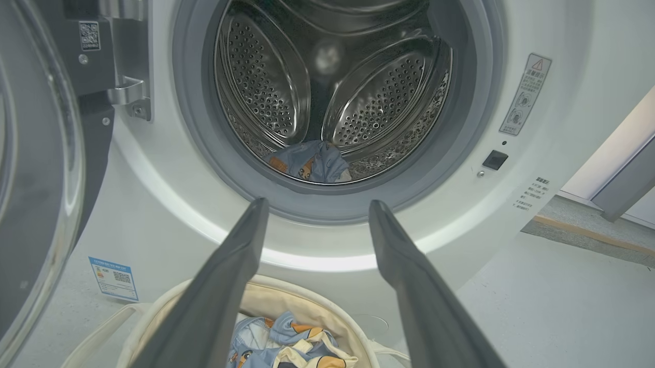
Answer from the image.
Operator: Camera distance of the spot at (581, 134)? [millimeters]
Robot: Close to 260 mm.
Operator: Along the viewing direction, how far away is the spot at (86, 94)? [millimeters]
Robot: The camera is 198 mm from the spot at (86, 94).
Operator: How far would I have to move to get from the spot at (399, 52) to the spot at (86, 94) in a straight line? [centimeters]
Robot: It comes to 57.6 cm.
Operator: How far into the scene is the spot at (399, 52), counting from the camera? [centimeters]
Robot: Roughly 58.1 cm.
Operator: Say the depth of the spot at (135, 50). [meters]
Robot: About 0.227 m from the camera.
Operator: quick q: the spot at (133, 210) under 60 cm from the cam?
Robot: Yes
